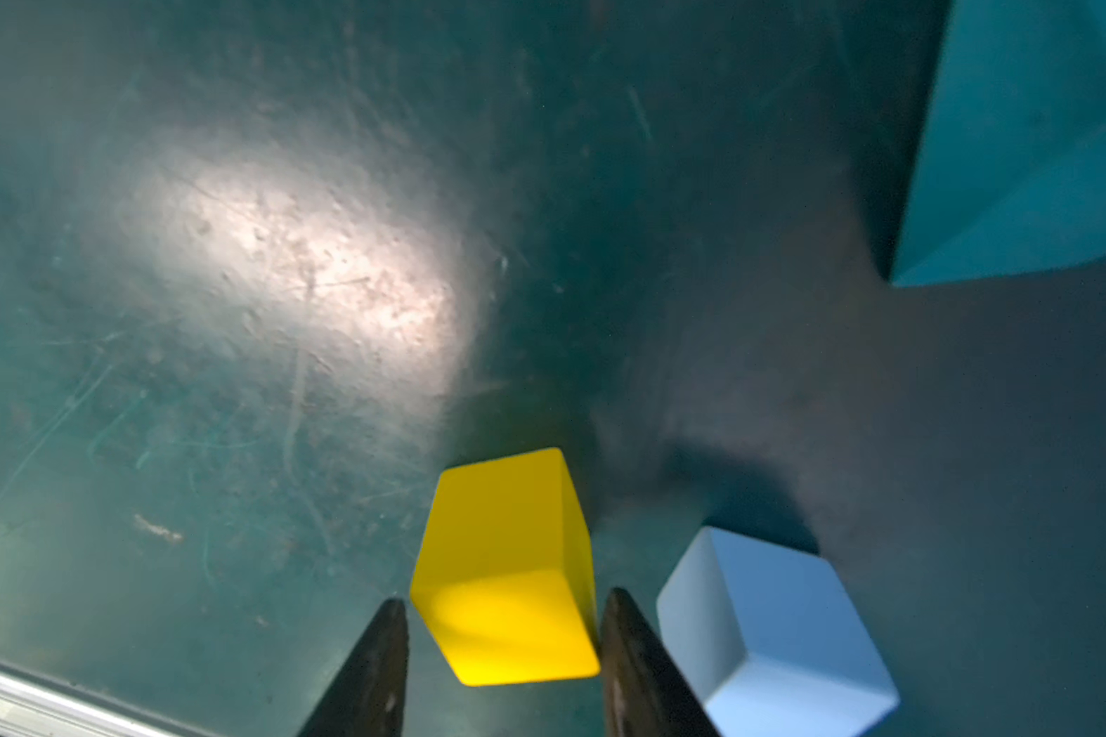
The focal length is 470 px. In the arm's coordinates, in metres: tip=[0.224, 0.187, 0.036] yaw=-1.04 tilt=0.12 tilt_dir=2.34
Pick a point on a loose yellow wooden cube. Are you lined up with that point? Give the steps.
Loose yellow wooden cube: pixel (504, 570)
Where the gripper would land: (489, 620)
Gap right in the image ≈ 0.003 m
Gap up in the image ≈ 0.017 m
Image right, in the arm's axes = (cos(yaw), sin(yaw)) = (cos(-1.04), sin(-1.04)) = (0.506, -0.862)
Image up, in the arm's axes = (-sin(yaw), cos(yaw)) = (0.862, 0.506)
Move = gap right × image right + gap up × image up = 0.003 × (0.506, -0.862) + 0.017 × (0.862, 0.506) = (0.016, 0.006) m
Goal = tip + move = (0.224, 0.187) + (0.016, 0.006) = (0.240, 0.193) m
Distance to move = √(0.016² + 0.006²) = 0.017 m
Lined up (within 0.02 m)? 0.017 < 0.02, so yes
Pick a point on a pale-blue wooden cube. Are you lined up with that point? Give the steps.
Pale-blue wooden cube: pixel (771, 642)
Where the gripper would land: (489, 620)
Gap right in the image ≈ 0.053 m
Gap up in the image ≈ 0.001 m
Image right, in the arm's axes = (cos(yaw), sin(yaw)) = (cos(-1.04), sin(-1.04)) = (0.506, -0.862)
Image up, in the arm's axes = (-sin(yaw), cos(yaw)) = (0.862, 0.506)
Move = gap right × image right + gap up × image up = 0.053 × (0.506, -0.862) + 0.001 × (0.862, 0.506) = (0.028, -0.045) m
Goal = tip + move = (0.224, 0.187) + (0.028, -0.045) = (0.252, 0.142) m
Distance to move = √(0.028² + (-0.045)²) = 0.053 m
Lined up (within 0.02 m)? 0.053 ≥ 0.02, so no
